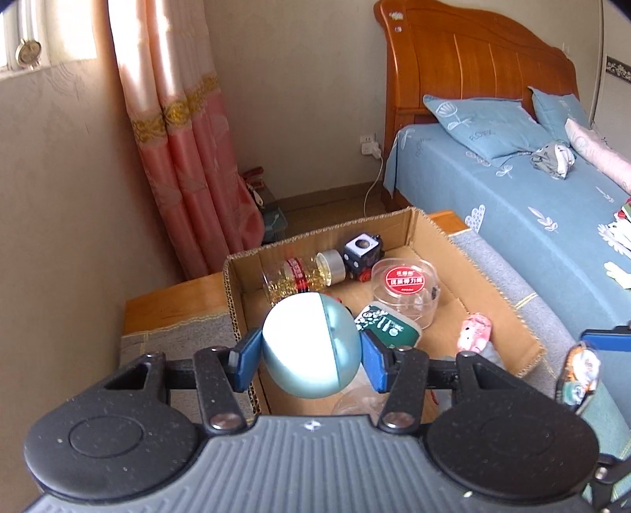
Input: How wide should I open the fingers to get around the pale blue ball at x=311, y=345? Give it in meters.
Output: About 0.047m.
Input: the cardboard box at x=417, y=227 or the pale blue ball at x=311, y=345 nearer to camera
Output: The pale blue ball.
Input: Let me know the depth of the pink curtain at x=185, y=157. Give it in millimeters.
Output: About 507mm.
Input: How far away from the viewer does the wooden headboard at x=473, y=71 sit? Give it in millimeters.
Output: About 1004mm.
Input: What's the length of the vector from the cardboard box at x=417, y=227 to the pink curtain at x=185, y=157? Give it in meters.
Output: About 0.440m.
